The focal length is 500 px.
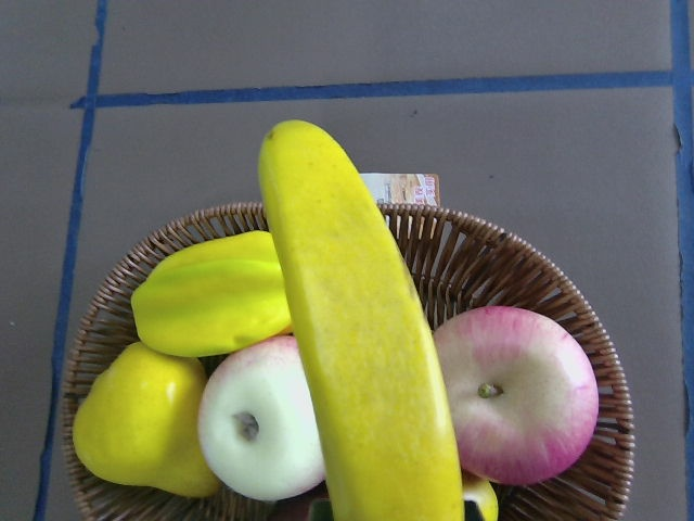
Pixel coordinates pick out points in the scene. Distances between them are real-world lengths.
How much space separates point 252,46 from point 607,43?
0.235 metres

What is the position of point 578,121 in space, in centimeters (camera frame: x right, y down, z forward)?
(14.1, -8.4, 30.7)

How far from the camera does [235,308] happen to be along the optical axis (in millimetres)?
260

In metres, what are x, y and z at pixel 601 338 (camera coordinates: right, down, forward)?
(0.125, 0.039, 0.248)

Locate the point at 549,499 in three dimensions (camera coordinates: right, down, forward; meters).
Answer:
(0.105, 0.126, 0.263)

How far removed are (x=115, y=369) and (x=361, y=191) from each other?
0.742ft

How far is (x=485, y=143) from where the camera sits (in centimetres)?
31.6

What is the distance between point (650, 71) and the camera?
0.995 ft

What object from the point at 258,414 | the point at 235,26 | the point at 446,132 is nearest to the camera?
the point at 258,414

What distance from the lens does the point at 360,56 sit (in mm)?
341

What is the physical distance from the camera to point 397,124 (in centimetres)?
32.9

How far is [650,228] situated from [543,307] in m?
0.088

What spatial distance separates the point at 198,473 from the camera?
0.899ft

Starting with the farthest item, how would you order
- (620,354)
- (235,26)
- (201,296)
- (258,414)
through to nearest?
1. (235,26)
2. (620,354)
3. (201,296)
4. (258,414)

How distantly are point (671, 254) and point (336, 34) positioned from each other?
0.254m

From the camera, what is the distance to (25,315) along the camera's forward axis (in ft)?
1.194

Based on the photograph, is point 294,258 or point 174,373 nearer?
point 294,258

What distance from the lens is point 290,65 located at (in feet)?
1.147

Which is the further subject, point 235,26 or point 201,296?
point 235,26

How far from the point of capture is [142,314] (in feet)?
0.907

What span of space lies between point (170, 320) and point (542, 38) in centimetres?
28.3

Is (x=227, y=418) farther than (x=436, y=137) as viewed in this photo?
No

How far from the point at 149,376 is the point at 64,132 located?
224 mm
